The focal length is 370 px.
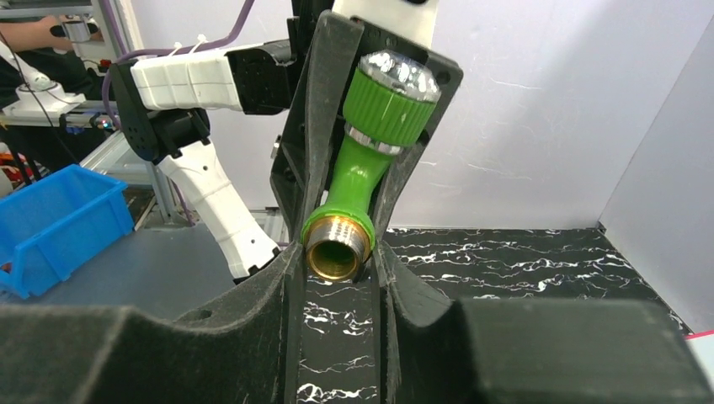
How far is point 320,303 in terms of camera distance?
657mm

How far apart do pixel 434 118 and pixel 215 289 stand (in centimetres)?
59.4

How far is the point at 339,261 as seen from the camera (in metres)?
0.146

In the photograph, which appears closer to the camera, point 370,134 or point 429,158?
point 370,134

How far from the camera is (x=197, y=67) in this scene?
1.190 feet

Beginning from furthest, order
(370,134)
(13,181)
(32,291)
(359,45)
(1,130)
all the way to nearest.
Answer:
(13,181) → (1,130) → (32,291) → (359,45) → (370,134)

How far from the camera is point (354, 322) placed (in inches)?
24.71

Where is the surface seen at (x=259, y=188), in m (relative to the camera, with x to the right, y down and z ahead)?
(-0.223, -0.038, 0.830)

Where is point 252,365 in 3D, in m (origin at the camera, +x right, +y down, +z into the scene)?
(-0.022, 0.034, 0.077)

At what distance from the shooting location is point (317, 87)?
174 millimetres

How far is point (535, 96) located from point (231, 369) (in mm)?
797

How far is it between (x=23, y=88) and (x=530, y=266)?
1503 mm

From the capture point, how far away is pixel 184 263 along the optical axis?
712 mm

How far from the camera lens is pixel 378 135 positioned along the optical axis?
0.519ft

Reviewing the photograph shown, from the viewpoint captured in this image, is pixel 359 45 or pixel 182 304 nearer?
pixel 359 45

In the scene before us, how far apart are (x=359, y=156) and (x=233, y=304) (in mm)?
99

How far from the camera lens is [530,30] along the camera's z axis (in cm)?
64.8

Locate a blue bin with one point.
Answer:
(50, 223)
